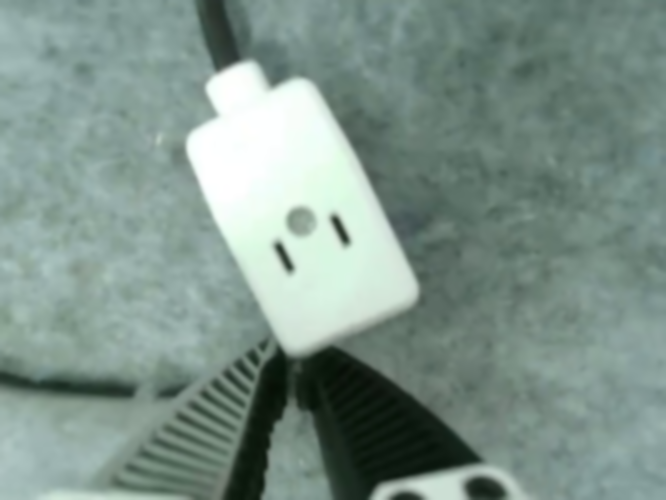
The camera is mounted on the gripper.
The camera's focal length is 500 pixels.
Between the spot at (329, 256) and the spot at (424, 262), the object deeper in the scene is the spot at (424, 262).
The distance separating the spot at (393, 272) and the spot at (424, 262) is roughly 1.7 inches.
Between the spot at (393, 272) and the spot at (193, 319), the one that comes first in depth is the spot at (393, 272).
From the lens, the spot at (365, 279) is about 3.7 inches away.
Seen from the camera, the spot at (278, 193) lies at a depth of 3.6 inches.
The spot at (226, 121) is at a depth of 3.6 inches.
